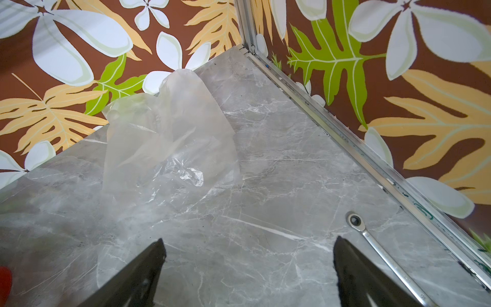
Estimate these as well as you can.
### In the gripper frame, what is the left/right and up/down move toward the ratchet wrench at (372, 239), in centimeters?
right by 17.3 / down by 11.5

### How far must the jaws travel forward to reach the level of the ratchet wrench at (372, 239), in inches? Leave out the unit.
3.9

